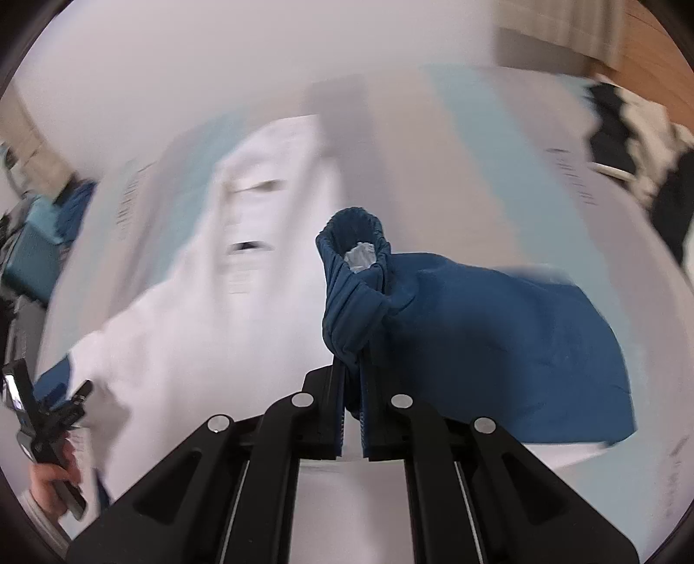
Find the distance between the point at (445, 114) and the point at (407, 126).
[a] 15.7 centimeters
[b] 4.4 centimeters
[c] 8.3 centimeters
[c] 8.3 centimeters
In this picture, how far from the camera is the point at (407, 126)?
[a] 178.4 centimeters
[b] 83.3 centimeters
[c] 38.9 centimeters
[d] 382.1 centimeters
[c] 38.9 centimeters
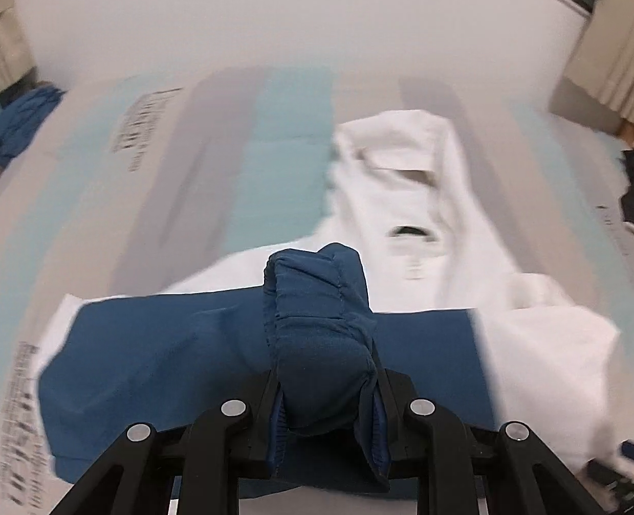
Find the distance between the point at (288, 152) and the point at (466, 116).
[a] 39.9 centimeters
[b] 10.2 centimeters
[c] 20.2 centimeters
[a] 39.9 centimeters
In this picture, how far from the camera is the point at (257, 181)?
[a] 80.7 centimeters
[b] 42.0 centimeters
[b] 42.0 centimeters
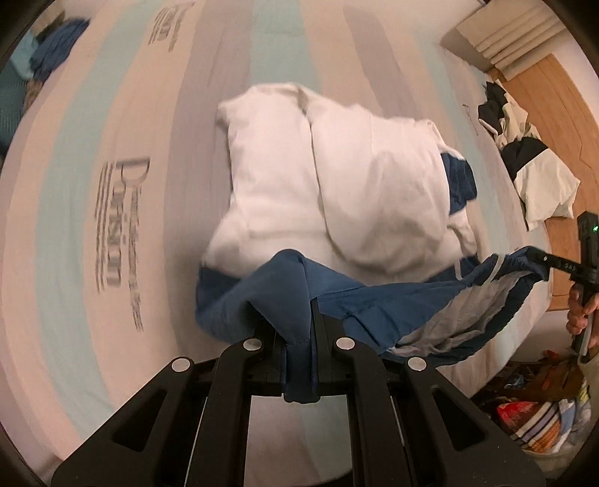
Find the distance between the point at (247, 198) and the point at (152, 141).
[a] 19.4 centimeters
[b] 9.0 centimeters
[a] 19.4 centimeters
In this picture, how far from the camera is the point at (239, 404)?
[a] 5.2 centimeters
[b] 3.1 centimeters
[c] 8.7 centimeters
[a] 5.2 centimeters
